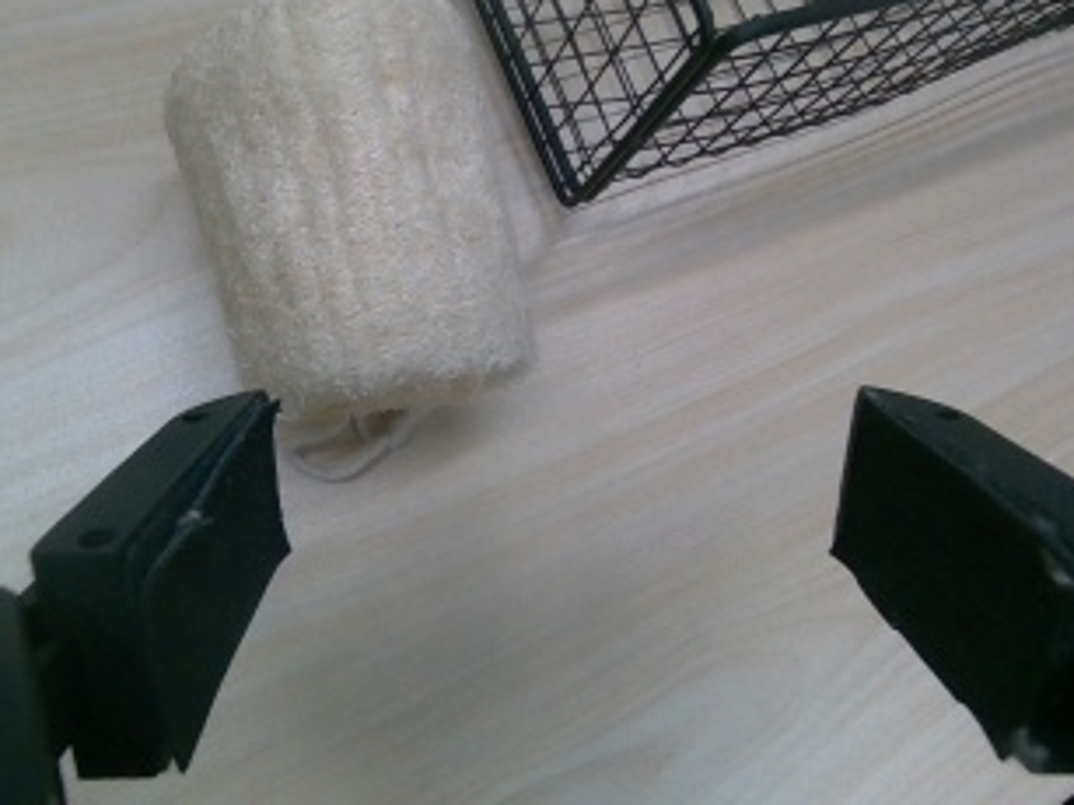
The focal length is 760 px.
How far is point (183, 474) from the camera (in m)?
0.08
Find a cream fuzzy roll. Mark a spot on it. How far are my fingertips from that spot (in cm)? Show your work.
Where the fingertips would meet: pixel (551, 435), depth ~ 11.4 cm
Cream fuzzy roll: pixel (323, 96), depth ~ 13.4 cm
Ahead = object depth - fingertip depth = 13.4 - 11.4 = 2.0 cm
Right of the fingertips ~ -3.8 cm
Down from the fingertips ~ -5.8 cm
Distance = sqrt(ahead**2 + right**2 + down**2) = sqrt(2.0**2 + (-3.8)**2 + (-5.8)**2) = 7.2 cm
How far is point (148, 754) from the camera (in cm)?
6.8
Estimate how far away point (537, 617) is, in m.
0.19
